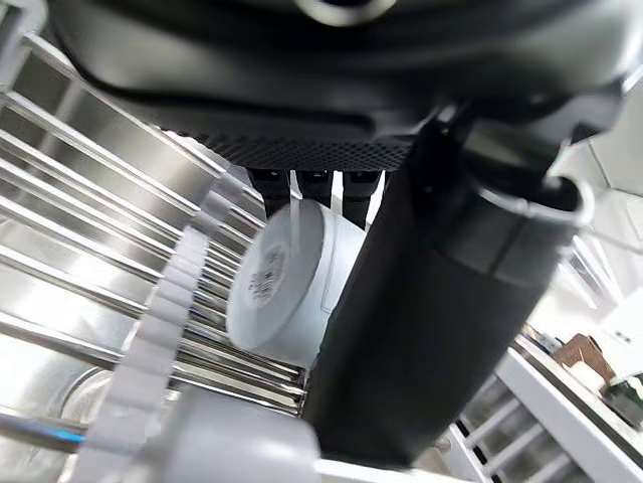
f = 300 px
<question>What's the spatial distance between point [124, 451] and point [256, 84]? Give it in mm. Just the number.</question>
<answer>106</answer>
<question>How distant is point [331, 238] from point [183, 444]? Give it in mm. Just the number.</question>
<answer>80</answer>
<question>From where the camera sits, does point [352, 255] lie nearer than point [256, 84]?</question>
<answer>Nope.</answer>
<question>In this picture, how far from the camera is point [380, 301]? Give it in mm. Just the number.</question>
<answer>53</answer>
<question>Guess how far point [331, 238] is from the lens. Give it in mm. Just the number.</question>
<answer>110</answer>
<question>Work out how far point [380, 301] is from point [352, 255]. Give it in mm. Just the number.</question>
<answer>60</answer>
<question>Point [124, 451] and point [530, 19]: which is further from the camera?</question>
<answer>point [124, 451]</answer>
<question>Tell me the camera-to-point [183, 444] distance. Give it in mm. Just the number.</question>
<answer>39</answer>
